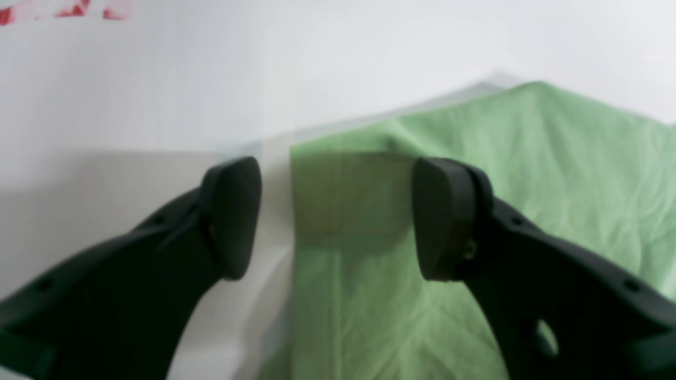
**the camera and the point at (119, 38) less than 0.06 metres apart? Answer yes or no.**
no

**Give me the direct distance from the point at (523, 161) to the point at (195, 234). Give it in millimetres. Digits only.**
138

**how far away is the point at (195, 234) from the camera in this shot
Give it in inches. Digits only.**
2.9

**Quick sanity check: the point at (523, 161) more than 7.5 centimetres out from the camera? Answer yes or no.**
yes

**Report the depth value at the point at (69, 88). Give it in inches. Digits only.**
4.0

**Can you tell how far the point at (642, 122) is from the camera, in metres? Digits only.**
0.143

